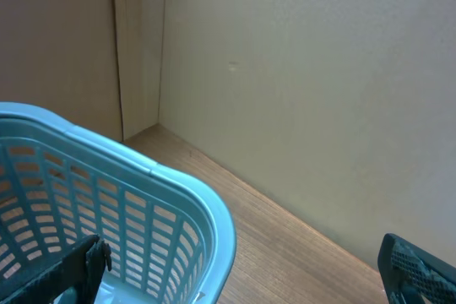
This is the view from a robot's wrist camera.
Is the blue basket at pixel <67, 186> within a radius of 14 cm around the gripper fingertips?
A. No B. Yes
A. No
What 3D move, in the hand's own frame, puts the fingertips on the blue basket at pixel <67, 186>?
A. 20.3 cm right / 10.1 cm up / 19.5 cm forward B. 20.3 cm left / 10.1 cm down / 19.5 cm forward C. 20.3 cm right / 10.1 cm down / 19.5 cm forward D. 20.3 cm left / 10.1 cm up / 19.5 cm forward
B. 20.3 cm left / 10.1 cm down / 19.5 cm forward
